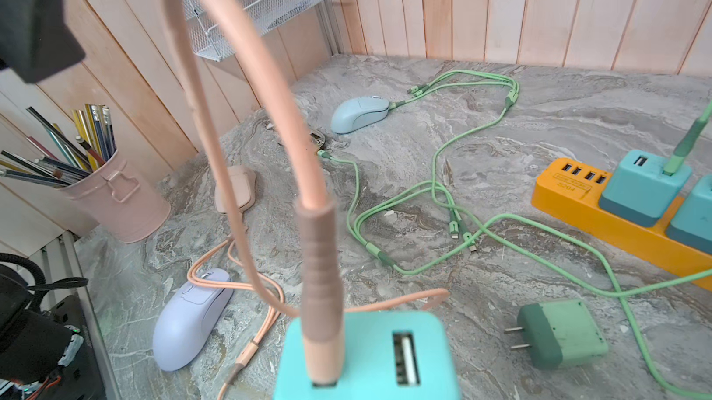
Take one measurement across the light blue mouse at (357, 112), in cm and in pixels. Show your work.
Physical size ≈ 10.4 cm
Edge pixels: (331, 123), (387, 101)
Apparent size = sqrt((387 - 331)^2 + (123 - 101)^2) = 60 px
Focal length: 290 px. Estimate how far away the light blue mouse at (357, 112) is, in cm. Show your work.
Depth = focal length * physical size / apparent size = 290 * 10.4 / 60 = 50.3 cm
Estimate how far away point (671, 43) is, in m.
0.41
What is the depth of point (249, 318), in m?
0.33
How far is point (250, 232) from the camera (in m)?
0.42
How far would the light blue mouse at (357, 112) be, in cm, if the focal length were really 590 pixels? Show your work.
Depth = focal length * physical size / apparent size = 590 * 10.4 / 60 = 102.3 cm
